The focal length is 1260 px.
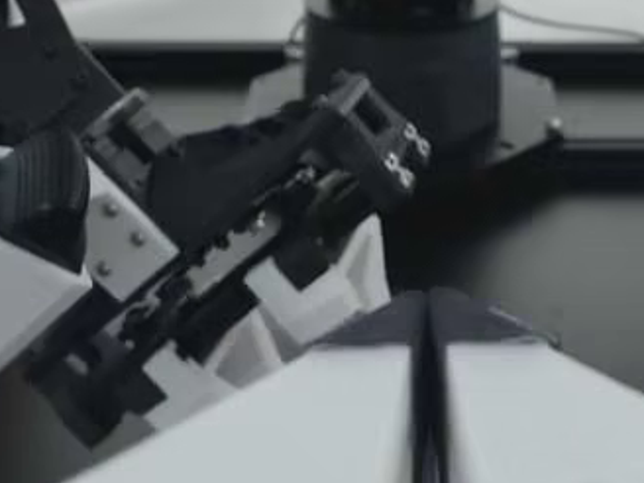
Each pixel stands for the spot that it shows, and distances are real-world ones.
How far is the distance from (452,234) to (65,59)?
1.161 ft

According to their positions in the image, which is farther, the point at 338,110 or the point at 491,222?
the point at 491,222

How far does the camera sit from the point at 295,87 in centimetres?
82.5

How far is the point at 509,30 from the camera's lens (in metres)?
0.956

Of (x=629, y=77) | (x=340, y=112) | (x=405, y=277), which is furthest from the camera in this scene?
(x=629, y=77)

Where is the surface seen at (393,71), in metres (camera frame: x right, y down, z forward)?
(0.041, -0.097, 0.719)

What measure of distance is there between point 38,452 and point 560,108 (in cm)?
44.0

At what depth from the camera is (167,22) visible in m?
1.013

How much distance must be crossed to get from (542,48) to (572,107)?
0.231 feet

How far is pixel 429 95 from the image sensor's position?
0.728 metres

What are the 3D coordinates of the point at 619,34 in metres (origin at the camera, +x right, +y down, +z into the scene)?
(0.226, -0.159, 0.942)

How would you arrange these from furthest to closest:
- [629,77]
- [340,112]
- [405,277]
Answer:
[629,77] → [405,277] → [340,112]

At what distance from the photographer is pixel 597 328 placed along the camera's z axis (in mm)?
614

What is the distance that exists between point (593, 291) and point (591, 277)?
0.014 meters

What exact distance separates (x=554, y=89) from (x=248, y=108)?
220 mm

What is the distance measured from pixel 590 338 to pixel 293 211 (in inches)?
10.53

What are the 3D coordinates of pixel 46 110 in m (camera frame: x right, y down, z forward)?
(-0.082, -0.039, 0.385)

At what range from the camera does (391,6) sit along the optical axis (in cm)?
70.6

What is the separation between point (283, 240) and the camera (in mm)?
388

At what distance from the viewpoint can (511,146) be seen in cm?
74.4

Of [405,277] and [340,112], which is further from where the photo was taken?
[405,277]

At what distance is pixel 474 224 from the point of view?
712 mm

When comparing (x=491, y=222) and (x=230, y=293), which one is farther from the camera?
(x=491, y=222)
